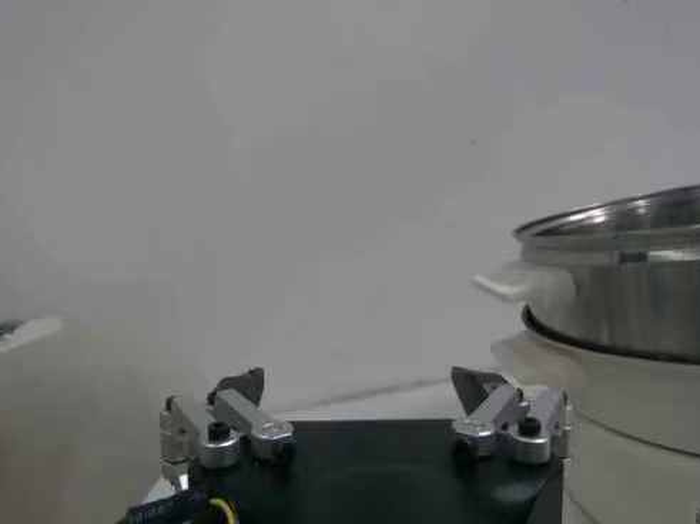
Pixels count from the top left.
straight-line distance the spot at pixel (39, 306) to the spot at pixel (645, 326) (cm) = 74.0
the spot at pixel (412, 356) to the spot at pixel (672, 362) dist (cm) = 43.9
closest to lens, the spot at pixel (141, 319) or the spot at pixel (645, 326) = spot at pixel (645, 326)
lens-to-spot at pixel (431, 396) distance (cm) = 63.7
